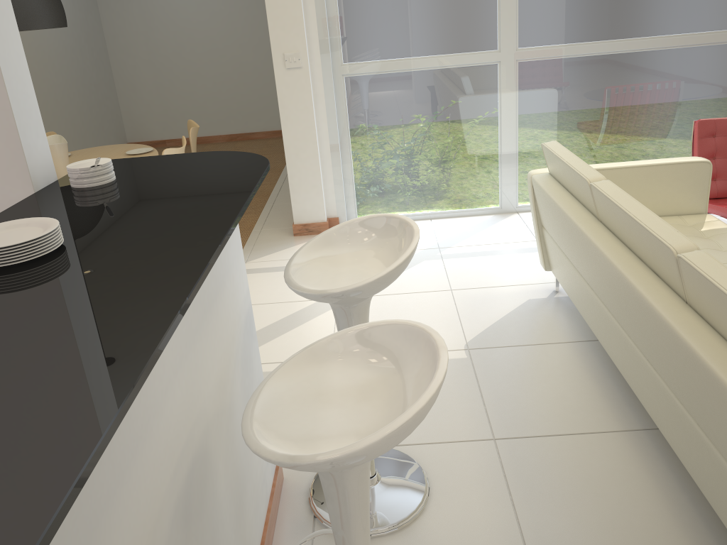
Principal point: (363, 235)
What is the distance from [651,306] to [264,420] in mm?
1298

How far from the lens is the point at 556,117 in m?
4.82

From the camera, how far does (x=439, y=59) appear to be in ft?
15.3

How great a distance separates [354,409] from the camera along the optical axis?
1.32 metres

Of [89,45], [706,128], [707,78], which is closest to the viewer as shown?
[706,128]

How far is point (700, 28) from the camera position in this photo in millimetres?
4586

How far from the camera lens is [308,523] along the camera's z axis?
2200mm

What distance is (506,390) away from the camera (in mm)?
2831

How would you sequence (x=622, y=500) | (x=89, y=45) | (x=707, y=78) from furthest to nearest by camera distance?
(x=89, y=45) > (x=707, y=78) > (x=622, y=500)

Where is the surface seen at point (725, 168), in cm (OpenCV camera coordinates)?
(229, -42, 398)

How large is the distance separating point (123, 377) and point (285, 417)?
48 centimetres

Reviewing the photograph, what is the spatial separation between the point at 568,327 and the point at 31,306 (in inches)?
108

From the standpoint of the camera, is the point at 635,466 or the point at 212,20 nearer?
the point at 635,466

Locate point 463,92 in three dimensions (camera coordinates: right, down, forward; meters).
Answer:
(0.76, -1.08, 4.76)

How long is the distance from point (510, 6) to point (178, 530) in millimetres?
4198

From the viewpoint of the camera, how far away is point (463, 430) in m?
2.60

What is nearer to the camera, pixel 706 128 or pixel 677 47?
pixel 706 128

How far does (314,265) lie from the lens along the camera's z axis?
2069mm

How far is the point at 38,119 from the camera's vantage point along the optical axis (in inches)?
81.0

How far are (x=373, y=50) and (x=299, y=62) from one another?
0.56m

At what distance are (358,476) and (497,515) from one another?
105 centimetres

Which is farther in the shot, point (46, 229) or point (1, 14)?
point (1, 14)

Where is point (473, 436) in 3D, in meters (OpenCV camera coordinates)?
(0.45, 0.82, 2.56)
